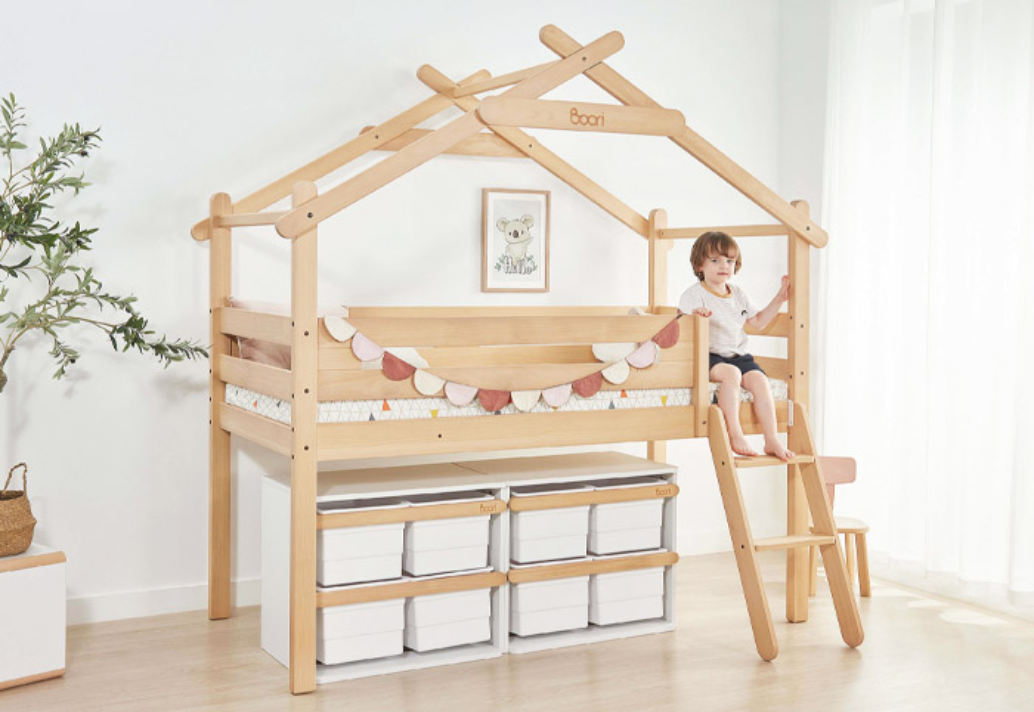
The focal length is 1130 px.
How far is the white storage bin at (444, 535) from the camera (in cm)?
340.4
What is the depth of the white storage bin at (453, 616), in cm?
341.4
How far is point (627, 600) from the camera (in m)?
3.703
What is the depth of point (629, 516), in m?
3.688
